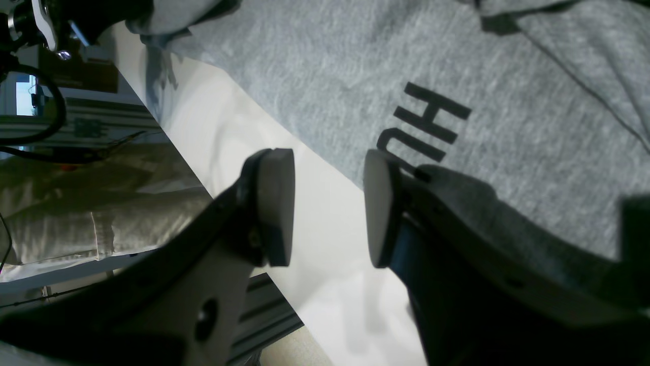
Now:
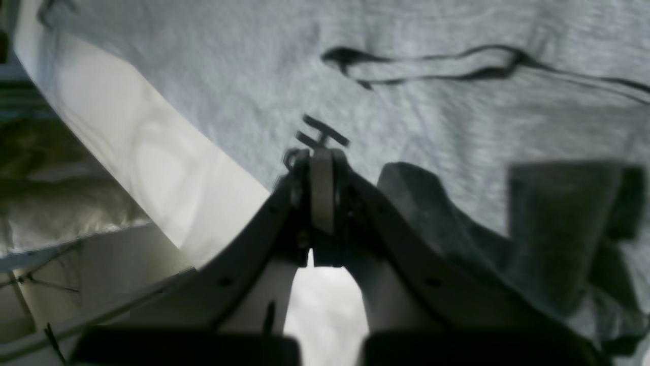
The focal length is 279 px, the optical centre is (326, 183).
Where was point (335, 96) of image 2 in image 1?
[451, 53]
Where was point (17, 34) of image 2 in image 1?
[137, 63]
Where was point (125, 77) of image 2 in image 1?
[215, 82]
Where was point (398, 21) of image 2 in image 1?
out of view
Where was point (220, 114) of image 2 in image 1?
[304, 101]
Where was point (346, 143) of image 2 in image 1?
[466, 114]
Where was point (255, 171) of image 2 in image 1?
[341, 161]
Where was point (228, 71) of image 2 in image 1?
[315, 53]
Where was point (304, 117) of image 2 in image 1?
[407, 87]
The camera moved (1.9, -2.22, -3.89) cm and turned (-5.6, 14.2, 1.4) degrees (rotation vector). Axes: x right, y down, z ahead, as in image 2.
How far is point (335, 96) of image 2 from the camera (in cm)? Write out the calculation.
In image 1: (451, 53)
Lens distortion: small
Without the rotation = (451, 53) rotated by (5.6, -14.2, -1.4) degrees = (376, 27)
Parallax in y = 27 - 96 = -69 px
Pixels from centre = 27 - 183 = -156 px
Depth = (focal length · move down - pixels from centre · move ahead) / parallax = (279 · (-2.22) - (-156) · (-3.89)) / (-69) = (-619.38 - 606.84) / (-69) = -1226.22 / (-69) = 17.8 cm
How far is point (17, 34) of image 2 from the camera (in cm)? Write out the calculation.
In image 1: (137, 63)
Lens distortion: too large to triangulate
Depth ≈ 41.4 cm
